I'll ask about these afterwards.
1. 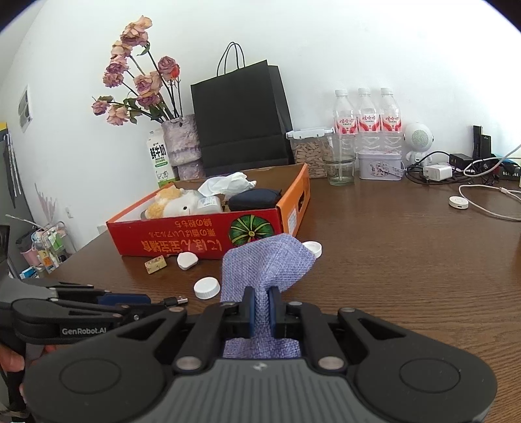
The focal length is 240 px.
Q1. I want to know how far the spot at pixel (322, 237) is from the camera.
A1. 13.2 in

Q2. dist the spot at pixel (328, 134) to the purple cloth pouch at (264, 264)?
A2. 19.1 in

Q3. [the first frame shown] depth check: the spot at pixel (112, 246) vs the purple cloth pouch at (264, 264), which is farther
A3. the spot at pixel (112, 246)

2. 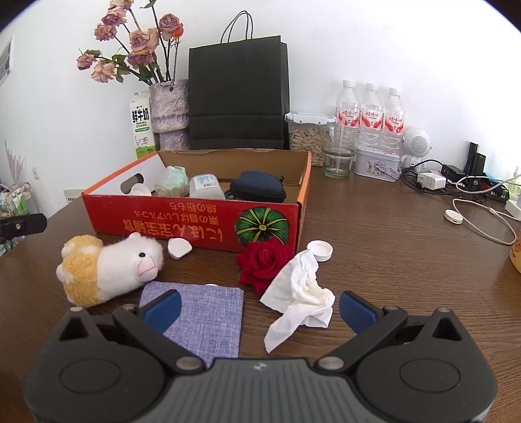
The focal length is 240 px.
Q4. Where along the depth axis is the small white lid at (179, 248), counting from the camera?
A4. 11.1 in

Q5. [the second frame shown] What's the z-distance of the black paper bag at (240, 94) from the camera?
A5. 20.4 in

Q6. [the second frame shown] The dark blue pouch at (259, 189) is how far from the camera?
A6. 11.8 in

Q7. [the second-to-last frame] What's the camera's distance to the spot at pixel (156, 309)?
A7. 7.9 in

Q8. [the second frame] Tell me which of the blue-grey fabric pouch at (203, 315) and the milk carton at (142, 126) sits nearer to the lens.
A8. the blue-grey fabric pouch

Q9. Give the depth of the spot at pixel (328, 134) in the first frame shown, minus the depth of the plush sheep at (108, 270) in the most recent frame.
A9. 13.2 in

